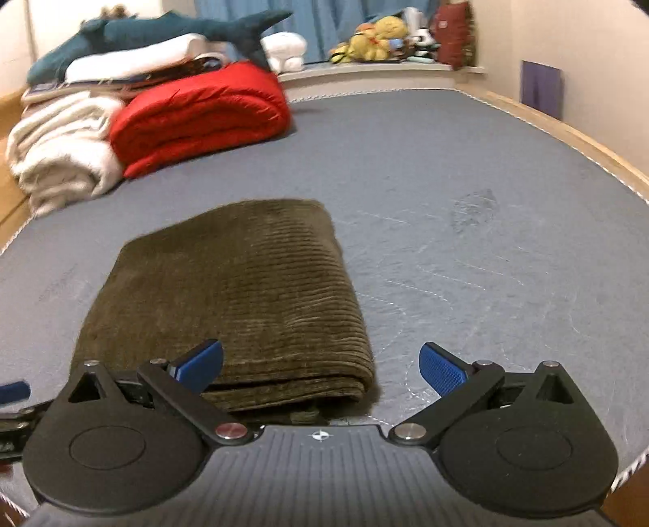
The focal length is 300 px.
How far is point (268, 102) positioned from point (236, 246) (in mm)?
631

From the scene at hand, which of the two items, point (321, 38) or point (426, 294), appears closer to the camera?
point (426, 294)

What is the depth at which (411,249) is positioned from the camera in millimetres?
368

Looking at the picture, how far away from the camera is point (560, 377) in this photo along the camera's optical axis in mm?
69

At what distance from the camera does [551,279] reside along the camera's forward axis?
11.28 inches

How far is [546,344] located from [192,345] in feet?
1.08

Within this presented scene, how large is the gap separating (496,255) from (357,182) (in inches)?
11.14

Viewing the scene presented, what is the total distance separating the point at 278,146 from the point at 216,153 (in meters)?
0.22

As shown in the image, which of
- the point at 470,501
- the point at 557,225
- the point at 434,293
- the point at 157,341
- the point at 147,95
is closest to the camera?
the point at 470,501

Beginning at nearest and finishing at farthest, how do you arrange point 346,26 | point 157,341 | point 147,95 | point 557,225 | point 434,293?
point 157,341, point 434,293, point 557,225, point 147,95, point 346,26

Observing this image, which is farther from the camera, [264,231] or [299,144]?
[299,144]

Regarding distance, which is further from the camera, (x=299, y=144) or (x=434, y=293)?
(x=299, y=144)

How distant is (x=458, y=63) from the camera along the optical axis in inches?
42.60

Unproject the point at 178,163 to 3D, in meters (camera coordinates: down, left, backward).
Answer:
(-0.345, 0.451, -0.839)

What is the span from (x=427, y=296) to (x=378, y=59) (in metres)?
1.41

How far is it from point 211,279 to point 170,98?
68.6cm

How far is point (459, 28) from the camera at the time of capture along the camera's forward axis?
37.70 inches

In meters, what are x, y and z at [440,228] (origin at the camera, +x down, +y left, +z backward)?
(-0.061, -0.161, -0.390)

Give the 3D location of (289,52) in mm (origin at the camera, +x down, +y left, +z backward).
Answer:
(-994, 147, -1106)

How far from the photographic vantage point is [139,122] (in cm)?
69.3

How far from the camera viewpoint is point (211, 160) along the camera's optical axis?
784mm

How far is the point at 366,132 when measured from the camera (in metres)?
0.76

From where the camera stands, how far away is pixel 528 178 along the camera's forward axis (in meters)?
0.47
